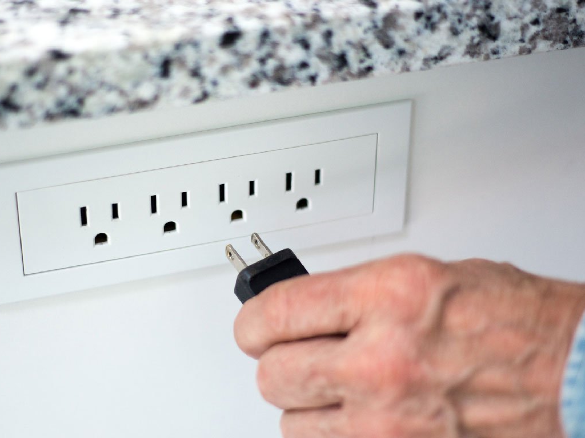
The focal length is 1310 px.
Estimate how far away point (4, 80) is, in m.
0.418
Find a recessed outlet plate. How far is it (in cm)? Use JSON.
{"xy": [188, 200], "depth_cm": 54.5}
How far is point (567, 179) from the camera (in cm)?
63.3
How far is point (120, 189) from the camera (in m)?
0.529
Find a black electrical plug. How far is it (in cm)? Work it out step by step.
Location: (263, 268)
Endpoints: (238, 274), (300, 260)
Size in pixels = √((300 − 238)² + (274 − 260)²) = 64 px
Physical size ≈ 2.4 cm
Depth = focal length × physical size / size in pixels = 1310 × 2.4 / 64 = 49.1 cm
